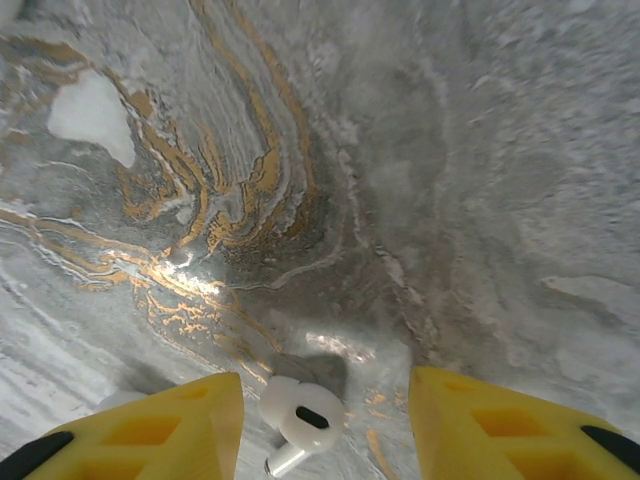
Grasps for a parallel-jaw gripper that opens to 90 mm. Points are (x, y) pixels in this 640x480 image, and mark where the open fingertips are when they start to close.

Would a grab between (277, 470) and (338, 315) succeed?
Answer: Yes

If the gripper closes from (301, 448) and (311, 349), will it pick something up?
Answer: Yes

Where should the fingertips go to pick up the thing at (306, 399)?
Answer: [[205, 363], [405, 438]]

